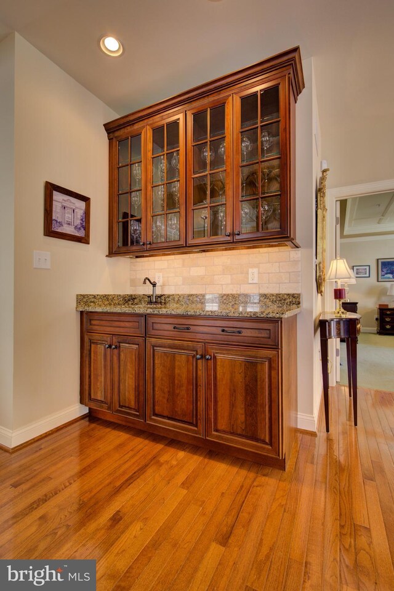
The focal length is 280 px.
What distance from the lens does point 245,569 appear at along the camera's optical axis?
1.06 m

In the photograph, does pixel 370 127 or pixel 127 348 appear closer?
pixel 127 348

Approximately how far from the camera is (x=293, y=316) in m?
2.02

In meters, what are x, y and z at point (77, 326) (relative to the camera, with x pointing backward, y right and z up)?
(-2.38, -1.01, -0.26)

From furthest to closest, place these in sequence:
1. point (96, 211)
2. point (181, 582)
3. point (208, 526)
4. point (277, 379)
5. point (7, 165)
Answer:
point (96, 211) > point (7, 165) > point (277, 379) > point (208, 526) > point (181, 582)

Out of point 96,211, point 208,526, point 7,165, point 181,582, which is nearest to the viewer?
point 181,582

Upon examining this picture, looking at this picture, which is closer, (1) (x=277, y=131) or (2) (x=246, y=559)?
(2) (x=246, y=559)

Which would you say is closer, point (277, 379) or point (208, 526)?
point (208, 526)

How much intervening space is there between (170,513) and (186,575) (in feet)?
1.02

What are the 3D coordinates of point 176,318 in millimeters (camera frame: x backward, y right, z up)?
(-1883, -134, -155)

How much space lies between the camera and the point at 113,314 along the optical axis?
216 cm

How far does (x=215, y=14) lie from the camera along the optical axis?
180 cm

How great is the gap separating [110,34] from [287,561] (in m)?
3.13

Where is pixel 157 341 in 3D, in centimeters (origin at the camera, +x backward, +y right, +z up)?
(-196, -28, -33)

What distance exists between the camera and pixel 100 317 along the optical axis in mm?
2244

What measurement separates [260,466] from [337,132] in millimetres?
3353

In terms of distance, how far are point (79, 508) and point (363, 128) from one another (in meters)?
4.06

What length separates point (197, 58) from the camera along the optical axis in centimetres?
216

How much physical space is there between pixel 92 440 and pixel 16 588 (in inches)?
40.2

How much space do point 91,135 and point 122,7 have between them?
0.98 meters

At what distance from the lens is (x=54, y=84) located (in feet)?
7.23

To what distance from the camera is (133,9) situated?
1.78 metres

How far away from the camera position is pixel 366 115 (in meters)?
2.84
